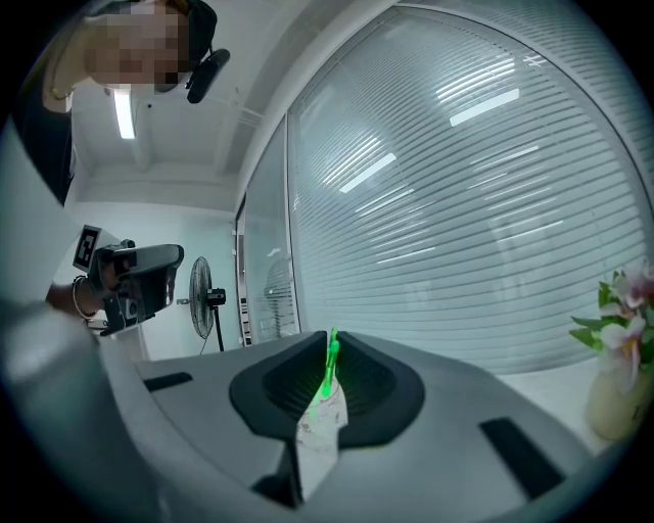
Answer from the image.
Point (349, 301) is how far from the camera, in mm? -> Somewhere near 477 millimetres.
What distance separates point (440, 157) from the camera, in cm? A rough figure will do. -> Its depth is about 27 centimetres.
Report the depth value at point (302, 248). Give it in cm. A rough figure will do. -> I'd estimate 68 centimetres.
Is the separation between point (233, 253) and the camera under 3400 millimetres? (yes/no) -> yes
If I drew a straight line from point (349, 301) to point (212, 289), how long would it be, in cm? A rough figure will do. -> Close to 134 centimetres.
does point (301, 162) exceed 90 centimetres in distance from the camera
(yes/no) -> no
